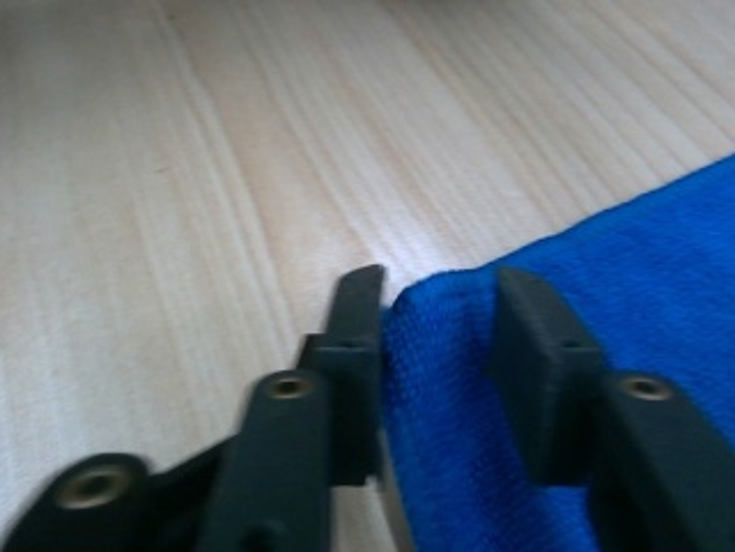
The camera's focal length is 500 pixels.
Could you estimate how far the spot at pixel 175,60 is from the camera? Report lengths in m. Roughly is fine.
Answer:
0.16
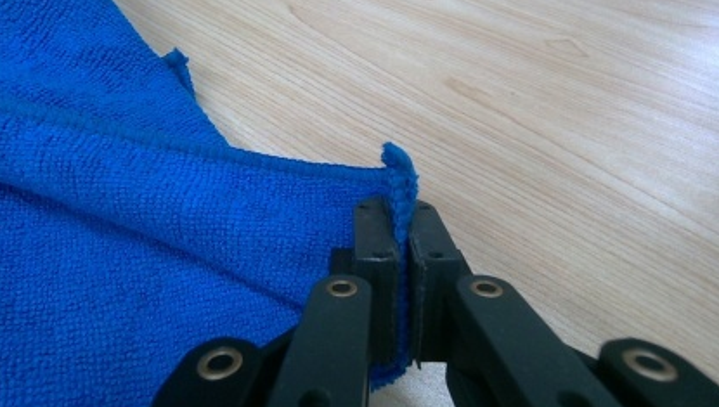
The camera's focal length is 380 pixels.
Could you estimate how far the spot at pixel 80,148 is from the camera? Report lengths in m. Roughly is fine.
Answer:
0.10
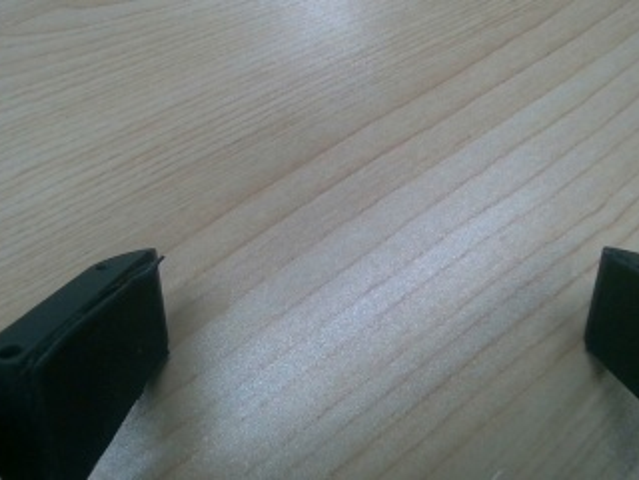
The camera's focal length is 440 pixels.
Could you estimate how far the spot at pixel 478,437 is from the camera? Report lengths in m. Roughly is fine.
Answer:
0.09
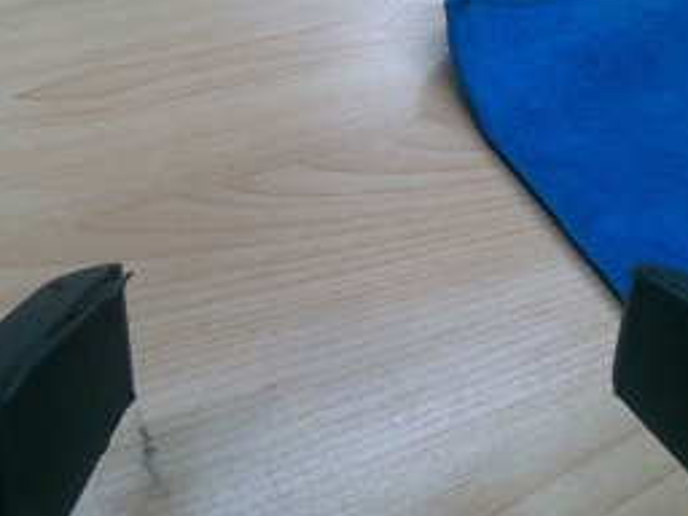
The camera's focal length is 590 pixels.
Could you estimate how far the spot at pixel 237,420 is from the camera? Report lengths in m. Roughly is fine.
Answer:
0.13
